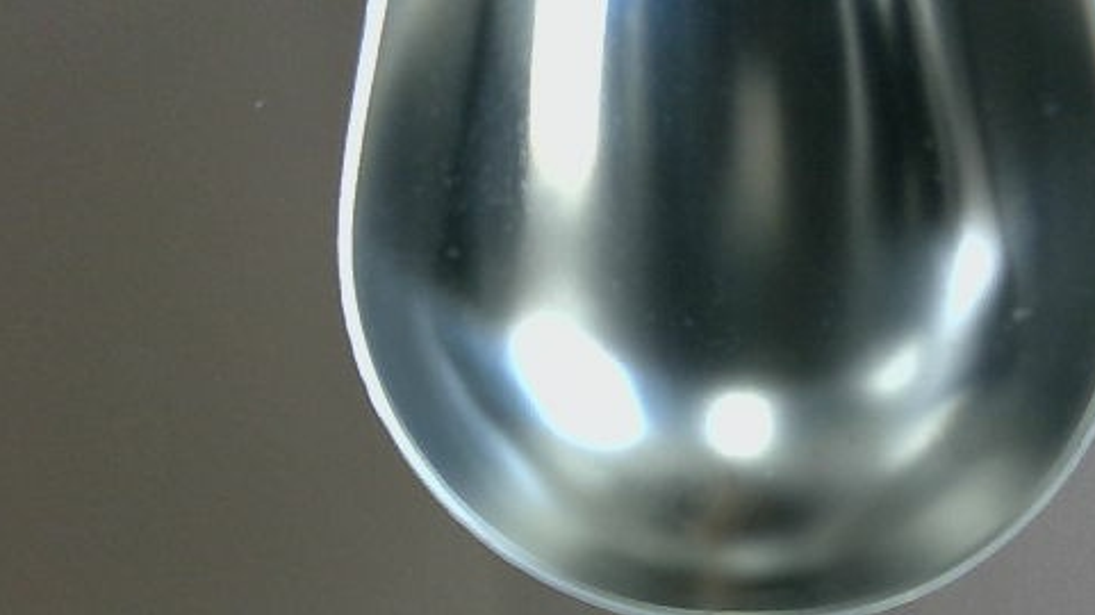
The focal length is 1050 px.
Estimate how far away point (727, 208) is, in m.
0.145
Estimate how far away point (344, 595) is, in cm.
25.4
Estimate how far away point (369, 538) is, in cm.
25.2
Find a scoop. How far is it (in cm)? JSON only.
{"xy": [743, 219], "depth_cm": 14.5}
